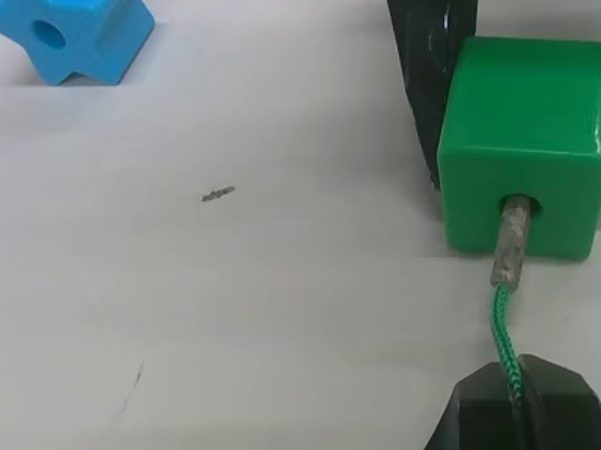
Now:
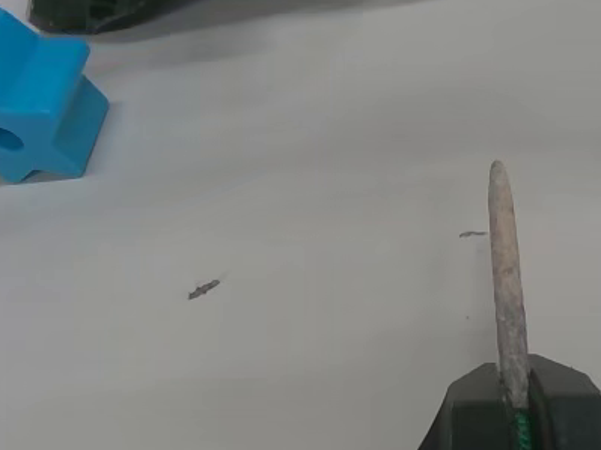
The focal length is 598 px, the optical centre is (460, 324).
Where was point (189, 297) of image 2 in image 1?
[201, 199]
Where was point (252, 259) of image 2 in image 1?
[268, 171]
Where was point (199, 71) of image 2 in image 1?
[246, 2]
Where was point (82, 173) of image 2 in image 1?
[118, 82]
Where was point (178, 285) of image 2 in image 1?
[191, 188]
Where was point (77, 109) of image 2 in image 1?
[122, 18]
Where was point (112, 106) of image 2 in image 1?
[158, 26]
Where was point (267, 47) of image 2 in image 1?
out of view
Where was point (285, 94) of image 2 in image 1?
[325, 28]
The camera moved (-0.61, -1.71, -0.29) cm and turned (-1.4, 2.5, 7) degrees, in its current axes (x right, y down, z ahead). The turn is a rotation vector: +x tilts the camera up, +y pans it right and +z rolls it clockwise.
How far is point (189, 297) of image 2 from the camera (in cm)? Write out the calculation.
Same point in image 1: (201, 199)
Lens distortion: small
With the camera's turn undone = (201, 199) rotated by (1.4, -2.5, -7) degrees = (153, 216)
Parallax in y = 216 - 297 = -81 px
Pixels from centre = 216 - 324 = -108 px
Depth = (focal length * move down - pixels from centre * move ahead) / parallax = (598 * (-1.71) - (-108) * (-0.29)) / (-81) = (-1022.58 - 31.32) / (-81) = -1053.9 / (-81) = 13.0 cm
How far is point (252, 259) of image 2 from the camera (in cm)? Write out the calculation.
Same point in image 1: (268, 171)
Lens distortion: small
With the camera's turn undone = (268, 171) rotated by (1.4, -2.5, -7) degrees = (219, 180)
Parallax in y = 180 - 259 = -79 px
Pixels from centre = 180 - 324 = -144 px
Depth = (focal length * move down - pixels from centre * move ahead) / parallax = (598 * (-1.71) - (-144) * (-0.29)) / (-79) = (-1022.58 - 41.76) / (-79) = -1064.34 / (-79) = 13.5 cm
